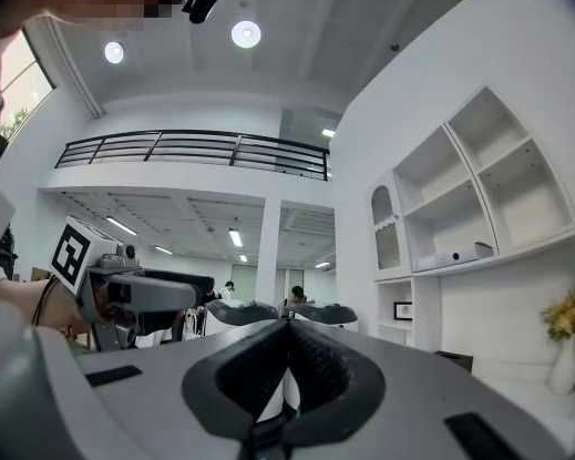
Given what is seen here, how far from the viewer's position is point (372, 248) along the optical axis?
999 millimetres

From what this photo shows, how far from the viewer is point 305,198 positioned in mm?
2265

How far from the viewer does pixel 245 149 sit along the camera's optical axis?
2.666 meters

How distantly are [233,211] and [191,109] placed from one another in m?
2.664

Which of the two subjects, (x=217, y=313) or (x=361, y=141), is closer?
(x=217, y=313)

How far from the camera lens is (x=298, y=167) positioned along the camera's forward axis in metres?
2.660

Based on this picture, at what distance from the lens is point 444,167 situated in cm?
72.6

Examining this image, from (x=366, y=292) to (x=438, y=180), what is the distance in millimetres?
1031

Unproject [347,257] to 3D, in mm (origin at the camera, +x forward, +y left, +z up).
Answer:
(1755, -655, -303)

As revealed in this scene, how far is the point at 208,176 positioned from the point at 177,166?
536 mm

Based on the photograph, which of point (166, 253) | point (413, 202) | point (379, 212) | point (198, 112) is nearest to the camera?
point (413, 202)

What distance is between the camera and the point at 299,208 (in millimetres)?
2406

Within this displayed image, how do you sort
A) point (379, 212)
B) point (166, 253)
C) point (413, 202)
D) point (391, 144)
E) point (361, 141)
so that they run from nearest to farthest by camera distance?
point (413, 202), point (379, 212), point (391, 144), point (361, 141), point (166, 253)

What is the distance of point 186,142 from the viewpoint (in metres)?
2.538

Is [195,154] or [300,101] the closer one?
[195,154]

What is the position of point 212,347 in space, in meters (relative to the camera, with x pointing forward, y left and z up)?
(0.067, 0.037, -0.056)

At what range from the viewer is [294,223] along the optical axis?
10.218 feet

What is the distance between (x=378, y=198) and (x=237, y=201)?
1.857 metres

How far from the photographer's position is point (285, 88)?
306.3 centimetres

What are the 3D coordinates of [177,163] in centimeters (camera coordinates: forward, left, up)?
(212.2, 159.1, 97.1)

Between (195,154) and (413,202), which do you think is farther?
(195,154)

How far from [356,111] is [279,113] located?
81.71 inches

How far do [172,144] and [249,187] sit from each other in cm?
183.6
